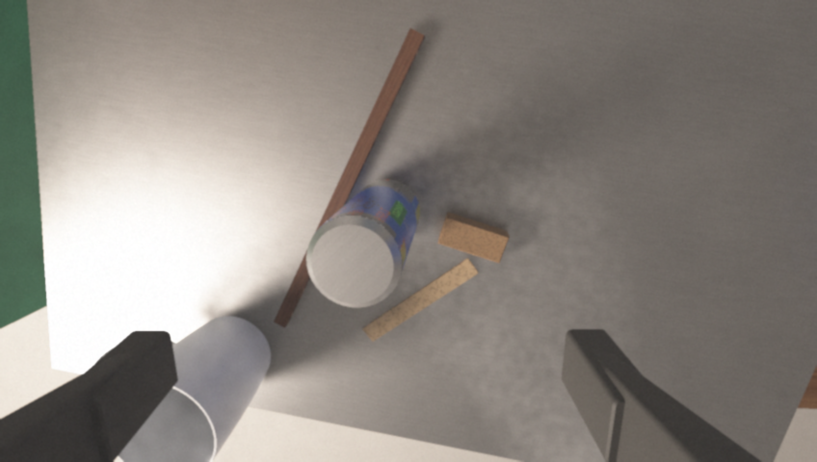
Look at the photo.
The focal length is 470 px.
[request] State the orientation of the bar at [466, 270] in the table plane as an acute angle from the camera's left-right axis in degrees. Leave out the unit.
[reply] 37
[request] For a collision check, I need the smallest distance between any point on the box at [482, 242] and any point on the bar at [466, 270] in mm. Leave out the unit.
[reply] 9
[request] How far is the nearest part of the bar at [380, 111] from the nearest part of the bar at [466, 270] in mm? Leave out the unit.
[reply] 60
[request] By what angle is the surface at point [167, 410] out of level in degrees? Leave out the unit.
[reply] 88
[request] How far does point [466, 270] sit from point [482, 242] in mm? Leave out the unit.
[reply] 35
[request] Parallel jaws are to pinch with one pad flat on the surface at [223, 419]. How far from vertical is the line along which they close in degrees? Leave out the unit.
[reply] 90
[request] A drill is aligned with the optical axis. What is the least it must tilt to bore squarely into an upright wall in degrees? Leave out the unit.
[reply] 74
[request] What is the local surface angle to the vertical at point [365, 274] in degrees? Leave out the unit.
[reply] 90
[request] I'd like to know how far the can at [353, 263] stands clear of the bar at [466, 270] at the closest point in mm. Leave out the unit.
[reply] 43
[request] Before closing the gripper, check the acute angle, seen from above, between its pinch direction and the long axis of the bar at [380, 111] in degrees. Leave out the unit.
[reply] 63
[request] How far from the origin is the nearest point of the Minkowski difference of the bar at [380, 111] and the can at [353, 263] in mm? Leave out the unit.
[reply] 7
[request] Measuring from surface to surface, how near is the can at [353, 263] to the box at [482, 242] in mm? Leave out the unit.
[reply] 19
